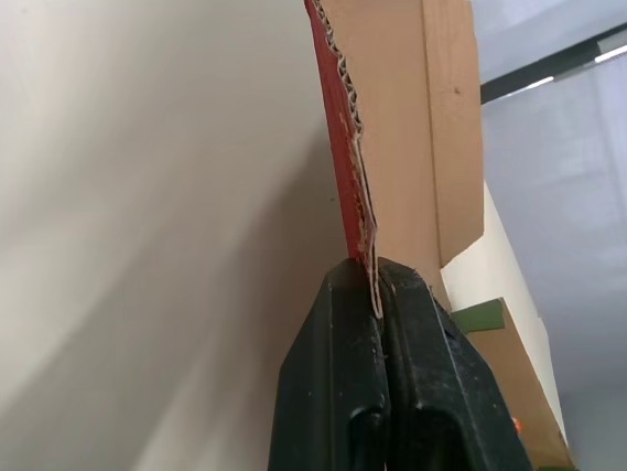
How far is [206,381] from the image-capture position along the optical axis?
0.436 ft

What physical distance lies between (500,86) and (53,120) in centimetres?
75.4

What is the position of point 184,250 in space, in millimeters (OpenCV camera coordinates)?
(-42, 5, 144)

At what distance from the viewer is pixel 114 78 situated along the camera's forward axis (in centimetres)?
14.1

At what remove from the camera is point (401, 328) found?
0.067 meters

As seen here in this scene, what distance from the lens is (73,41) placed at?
0.136 meters

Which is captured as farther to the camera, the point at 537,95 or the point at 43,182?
the point at 537,95

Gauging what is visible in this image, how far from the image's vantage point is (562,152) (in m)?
0.773

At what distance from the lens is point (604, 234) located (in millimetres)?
825

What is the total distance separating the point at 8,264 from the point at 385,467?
3.75 inches

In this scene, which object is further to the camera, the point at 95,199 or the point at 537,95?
the point at 537,95

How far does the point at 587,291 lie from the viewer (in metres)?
0.875

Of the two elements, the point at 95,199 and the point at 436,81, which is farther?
the point at 436,81

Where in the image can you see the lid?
[399,132]

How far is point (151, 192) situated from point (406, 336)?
0.105 m

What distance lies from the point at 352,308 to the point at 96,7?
0.141 m

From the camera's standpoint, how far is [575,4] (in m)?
0.637

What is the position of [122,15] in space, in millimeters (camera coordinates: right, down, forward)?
(-68, -78, 156)
